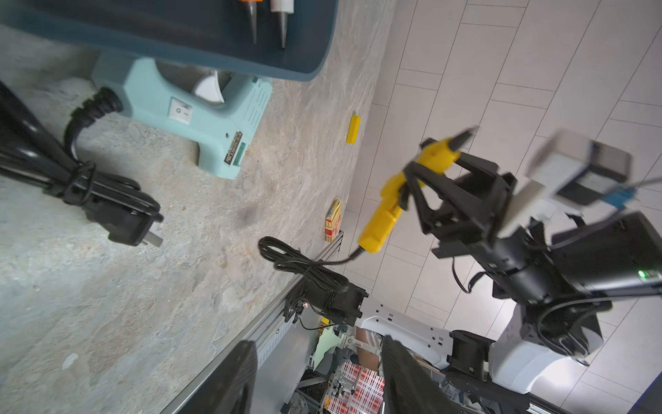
If a vertical crop line were drawn between the yellow glue gun located at column 440, row 154 and the pale teal glue gun located at column 221, row 125, which side, right or left, should you keep to retain the yellow glue gun located at column 440, row 154? -> Right.
If a bug swapped left and right in a detector, which object would it wrongly call the right one, the pale teal glue gun located at column 221, row 125 or the yellow glue gun located at column 440, row 154? -> The pale teal glue gun.
Would the yellow glue gun located at column 440, row 154 need a longer hook than the pale teal glue gun located at column 221, row 125 to pull it in to the camera? -> Yes.
